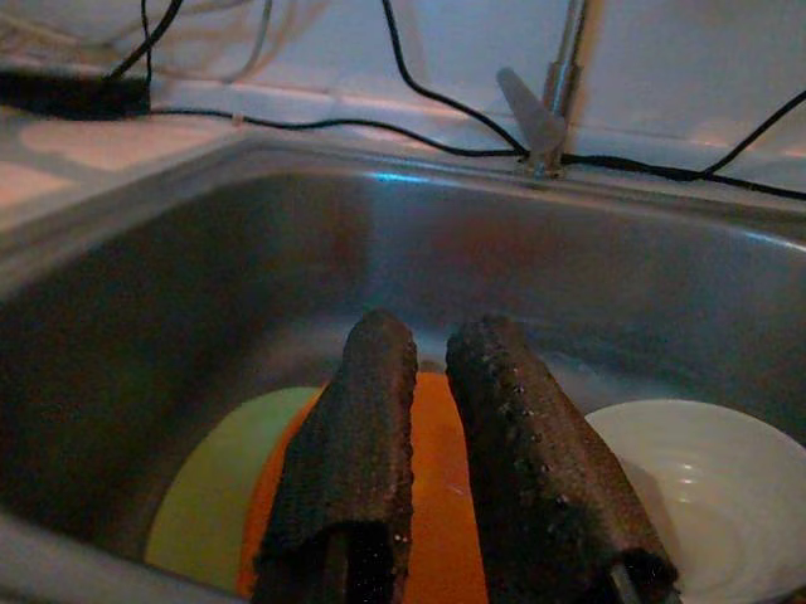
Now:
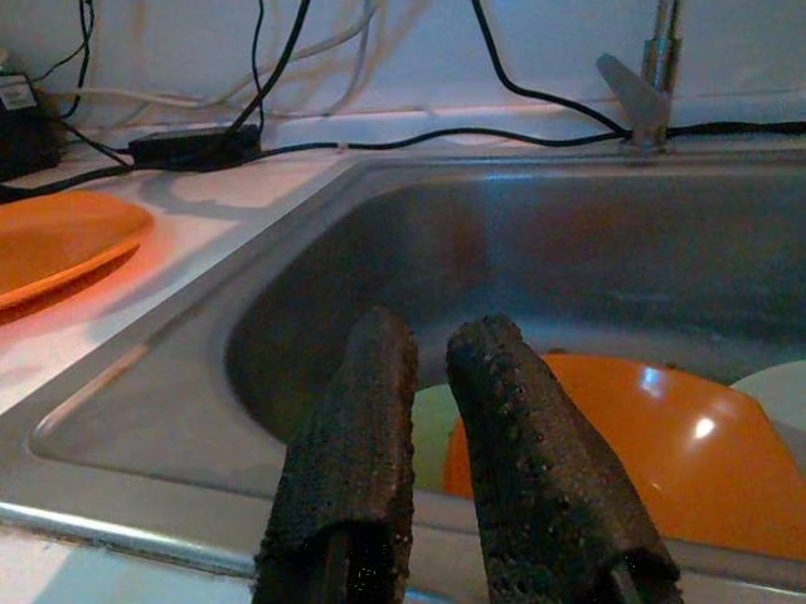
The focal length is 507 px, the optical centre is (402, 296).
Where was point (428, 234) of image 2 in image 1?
[309, 226]
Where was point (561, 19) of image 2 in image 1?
[475, 25]
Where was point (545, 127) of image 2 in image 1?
[449, 133]
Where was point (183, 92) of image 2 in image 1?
[62, 26]
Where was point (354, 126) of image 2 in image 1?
[254, 99]
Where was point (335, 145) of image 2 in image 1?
[230, 116]
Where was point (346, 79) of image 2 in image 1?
[251, 47]
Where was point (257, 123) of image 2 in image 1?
[143, 76]
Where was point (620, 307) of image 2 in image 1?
hidden
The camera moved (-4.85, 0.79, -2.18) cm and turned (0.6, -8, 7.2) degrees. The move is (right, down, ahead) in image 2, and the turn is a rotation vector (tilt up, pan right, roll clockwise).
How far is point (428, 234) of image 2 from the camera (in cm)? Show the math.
Same point in image 1: (309, 226)
Lens distortion: small
Without the rotation = (309, 226) rotated by (-0.6, 8, -7.2) degrees = (373, 240)
Parallax in x = 373 - 428 = -55 px
Pixels from centre = 373 - 402 = -29 px
Depth = (focal length * move right - pixels from centre * move ahead) / parallax = (507 * (-4.85) - (-29) * (-2.18)) / (-55) = (-2458.95 - 63.22) / (-55) = -2522.17 / (-55) = 45.9 cm
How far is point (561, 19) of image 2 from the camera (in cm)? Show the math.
Same point in image 1: (475, 25)
Lens distortion: small
Without the rotation = (475, 25) rotated by (-0.6, 8, -7.2) degrees = (513, 13)
Parallax in x = 513 - 561 = -48 px
Pixels from centre = 513 - 402 = 111 px
Depth = (focal length * move right - pixels from centre * move ahead) / parallax = (507 * (-4.85) - 111 * (-2.18)) / (-48) = (-2458.95 - (-241.98)) / (-48) = -2216.97 / (-48) = 46.2 cm
